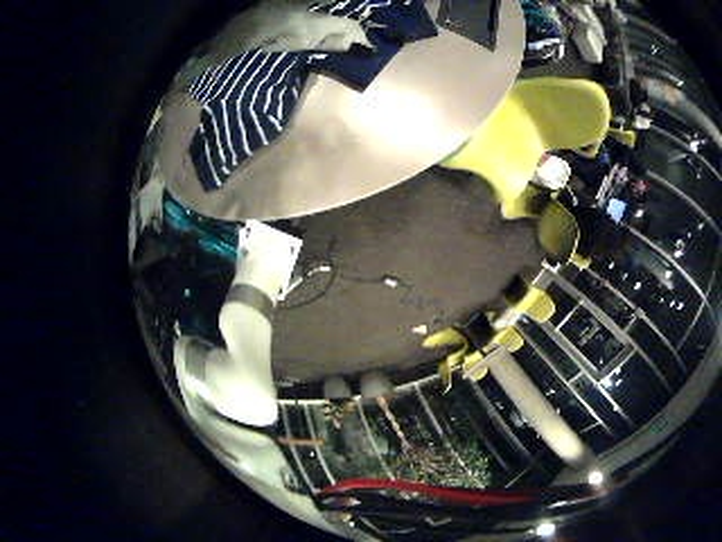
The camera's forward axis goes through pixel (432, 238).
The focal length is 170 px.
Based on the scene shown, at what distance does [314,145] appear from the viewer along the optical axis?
7.66 inches

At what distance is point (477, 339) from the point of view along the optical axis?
103.77 inches

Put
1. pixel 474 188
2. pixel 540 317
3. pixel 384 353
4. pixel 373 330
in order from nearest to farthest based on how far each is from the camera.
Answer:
pixel 474 188, pixel 373 330, pixel 384 353, pixel 540 317

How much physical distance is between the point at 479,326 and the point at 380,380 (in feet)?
6.124

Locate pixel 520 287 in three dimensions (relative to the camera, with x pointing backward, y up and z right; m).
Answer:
(-2.401, -0.765, 1.351)

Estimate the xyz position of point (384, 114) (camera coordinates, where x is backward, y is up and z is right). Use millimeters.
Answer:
(-218, 191, -74)

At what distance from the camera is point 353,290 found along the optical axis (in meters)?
1.293

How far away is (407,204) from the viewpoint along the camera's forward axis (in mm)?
1144

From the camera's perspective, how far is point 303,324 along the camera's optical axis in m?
1.223

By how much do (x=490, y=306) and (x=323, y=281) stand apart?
8.319 ft

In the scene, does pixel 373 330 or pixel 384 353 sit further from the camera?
pixel 384 353

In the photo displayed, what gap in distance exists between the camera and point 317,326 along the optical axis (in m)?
1.303

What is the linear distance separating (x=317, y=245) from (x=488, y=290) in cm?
218.7

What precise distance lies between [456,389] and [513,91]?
528.9 centimetres

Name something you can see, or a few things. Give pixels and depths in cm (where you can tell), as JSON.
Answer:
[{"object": "clothing", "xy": [260, 102]}, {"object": "table", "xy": [384, 114], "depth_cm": 21.8}]

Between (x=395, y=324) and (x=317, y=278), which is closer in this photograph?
(x=317, y=278)

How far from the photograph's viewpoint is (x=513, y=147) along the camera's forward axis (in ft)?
2.420

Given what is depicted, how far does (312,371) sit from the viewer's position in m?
1.615
